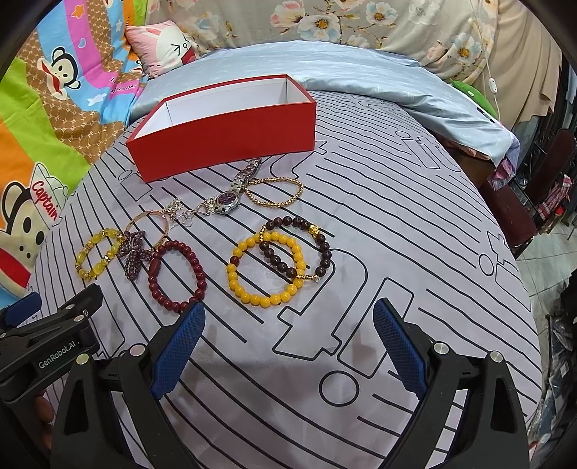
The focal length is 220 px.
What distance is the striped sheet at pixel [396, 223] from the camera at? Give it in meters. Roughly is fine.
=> The striped sheet at pixel [396, 223] sits about 0.19 m away.
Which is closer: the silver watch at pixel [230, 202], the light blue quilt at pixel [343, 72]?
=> The silver watch is closer.
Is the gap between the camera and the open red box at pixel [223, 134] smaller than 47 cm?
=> yes
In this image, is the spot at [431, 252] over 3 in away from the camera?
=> yes
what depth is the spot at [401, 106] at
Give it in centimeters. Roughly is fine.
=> It's roughly 43 cm from the lens.
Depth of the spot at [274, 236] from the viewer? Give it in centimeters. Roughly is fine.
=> Its depth is about 19 cm.
